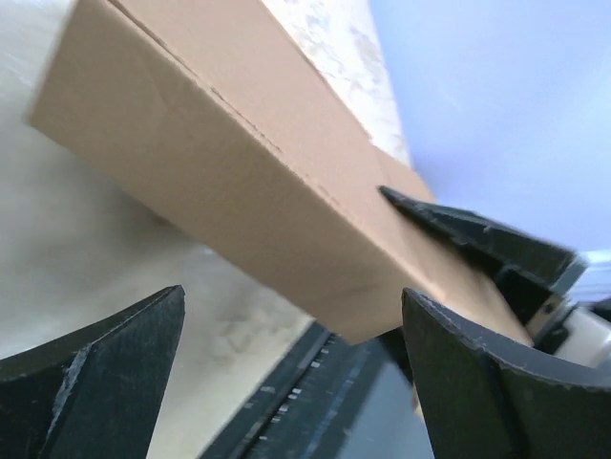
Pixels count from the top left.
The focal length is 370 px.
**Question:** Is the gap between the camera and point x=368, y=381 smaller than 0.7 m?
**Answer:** Yes.

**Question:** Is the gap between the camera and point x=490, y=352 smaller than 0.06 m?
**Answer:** No.

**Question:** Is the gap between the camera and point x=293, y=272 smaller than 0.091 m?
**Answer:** No.

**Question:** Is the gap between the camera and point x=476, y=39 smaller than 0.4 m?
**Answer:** No.

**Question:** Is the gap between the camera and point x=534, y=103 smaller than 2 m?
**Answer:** Yes.

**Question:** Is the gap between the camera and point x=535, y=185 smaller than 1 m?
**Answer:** Yes.

